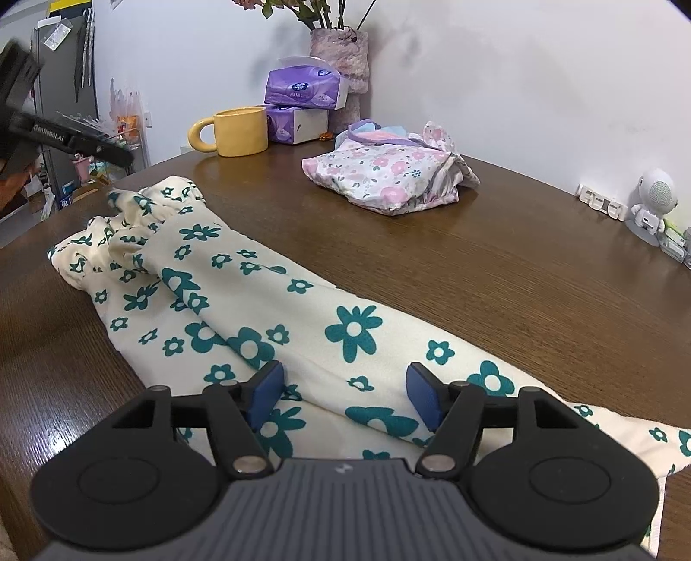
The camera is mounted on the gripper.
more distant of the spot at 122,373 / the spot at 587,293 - the spot at 587,293
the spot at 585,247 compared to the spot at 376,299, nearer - the spot at 376,299
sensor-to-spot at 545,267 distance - 27.3 centimeters
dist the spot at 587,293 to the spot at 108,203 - 60.2 centimeters
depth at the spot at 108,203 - 36.3 centimeters
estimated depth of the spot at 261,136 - 49.6 centimeters
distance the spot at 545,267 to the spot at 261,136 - 47.4 centimeters
